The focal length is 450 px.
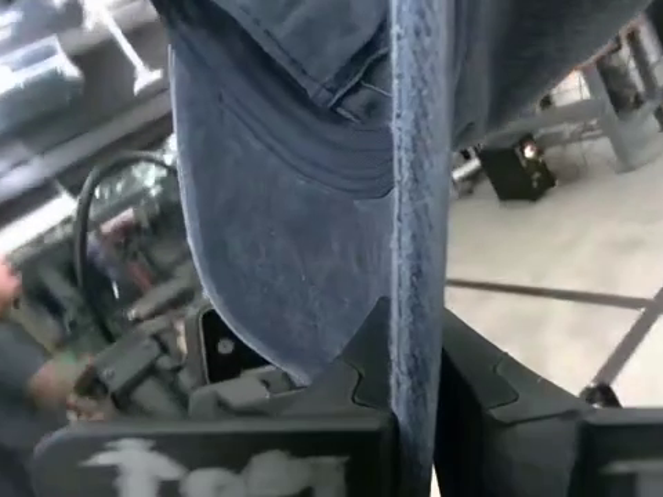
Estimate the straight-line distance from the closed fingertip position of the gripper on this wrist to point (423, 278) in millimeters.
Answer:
44

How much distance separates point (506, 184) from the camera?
3628 millimetres

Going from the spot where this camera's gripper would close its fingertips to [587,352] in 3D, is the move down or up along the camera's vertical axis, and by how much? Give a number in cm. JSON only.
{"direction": "down", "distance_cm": 44.0}

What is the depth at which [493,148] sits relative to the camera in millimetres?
3539

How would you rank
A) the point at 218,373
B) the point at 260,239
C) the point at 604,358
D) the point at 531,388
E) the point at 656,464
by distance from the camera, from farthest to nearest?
the point at 604,358
the point at 218,373
the point at 260,239
the point at 531,388
the point at 656,464

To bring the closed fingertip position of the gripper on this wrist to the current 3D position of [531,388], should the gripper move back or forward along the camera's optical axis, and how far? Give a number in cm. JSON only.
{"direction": "back", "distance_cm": 4.6}

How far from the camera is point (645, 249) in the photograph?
2228 millimetres

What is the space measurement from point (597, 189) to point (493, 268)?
1.005 metres

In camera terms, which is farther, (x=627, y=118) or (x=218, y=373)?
(x=627, y=118)

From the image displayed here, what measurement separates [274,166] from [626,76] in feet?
11.713

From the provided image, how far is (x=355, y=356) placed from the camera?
74mm

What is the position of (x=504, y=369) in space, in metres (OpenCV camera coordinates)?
(0.027, 0.019, 0.068)

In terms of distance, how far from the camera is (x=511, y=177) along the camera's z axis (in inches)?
140.25

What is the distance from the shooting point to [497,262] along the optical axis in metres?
3.065

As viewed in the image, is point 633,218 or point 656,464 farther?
point 633,218

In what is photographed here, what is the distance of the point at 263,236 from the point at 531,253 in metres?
3.072

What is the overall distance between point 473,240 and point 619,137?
128.8cm

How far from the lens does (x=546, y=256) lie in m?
2.757

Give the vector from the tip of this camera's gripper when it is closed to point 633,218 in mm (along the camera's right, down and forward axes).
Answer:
(1797, -197, 2425)

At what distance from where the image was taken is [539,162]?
345.0cm

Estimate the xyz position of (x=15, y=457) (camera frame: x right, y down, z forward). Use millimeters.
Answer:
(-953, 637, 1454)

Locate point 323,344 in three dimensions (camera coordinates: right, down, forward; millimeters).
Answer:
(-2, 34, 160)

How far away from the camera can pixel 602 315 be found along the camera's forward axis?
6.587 ft

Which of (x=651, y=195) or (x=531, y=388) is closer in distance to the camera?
(x=531, y=388)

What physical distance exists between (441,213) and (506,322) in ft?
8.439

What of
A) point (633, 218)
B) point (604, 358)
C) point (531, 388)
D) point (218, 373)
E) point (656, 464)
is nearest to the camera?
point (656, 464)

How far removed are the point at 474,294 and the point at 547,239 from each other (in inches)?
25.11
